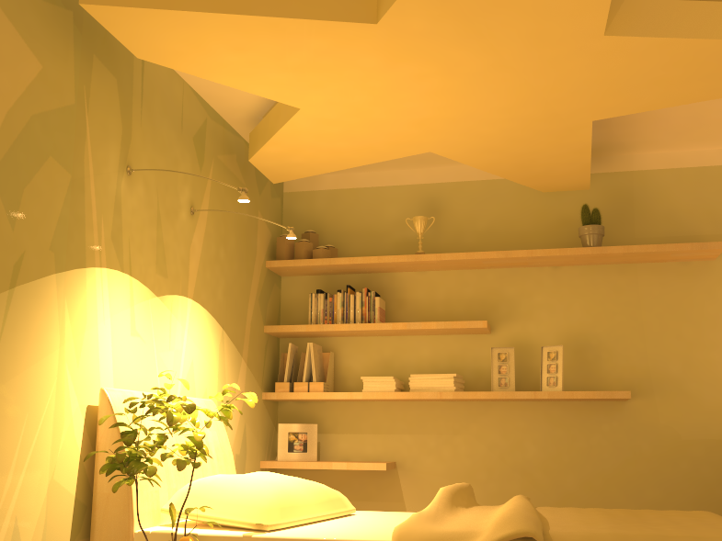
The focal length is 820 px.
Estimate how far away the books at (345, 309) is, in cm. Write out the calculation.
Edge pixels: (345, 292), (344, 323)
Physical size ≈ 19.2 cm
Size in pixels = √((345 − 344)² + (323 − 292)²) = 31 px
Depth = focal length × physical size / size in pixels = 820 × 19.2 / 31 = 507.9 cm
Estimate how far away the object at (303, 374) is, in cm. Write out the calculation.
Edge pixels: (308, 351), (300, 392)
Physical size ≈ 25.4 cm
Size in pixels = √((308 − 300)² + (392 − 351)²) = 42 px
Depth = focal length × physical size / size in pixels = 820 × 25.4 / 42 = 495.9 cm
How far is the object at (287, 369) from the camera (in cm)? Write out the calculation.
Edge pixels: (294, 346), (283, 392)
Physical size ≈ 28.5 cm
Size in pixels = √((294 − 283)² + (392 − 346)²) = 47 px
Depth = focal length × physical size / size in pixels = 820 × 28.5 / 47 = 497.2 cm
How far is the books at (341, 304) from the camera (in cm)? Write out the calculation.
Edge pixels: (341, 289), (341, 323)
Physical size ≈ 20.7 cm
Size in pixels = 323 − 289 = 34 px
Depth = focal length × physical size / size in pixels = 820 × 20.7 / 34 = 499.2 cm
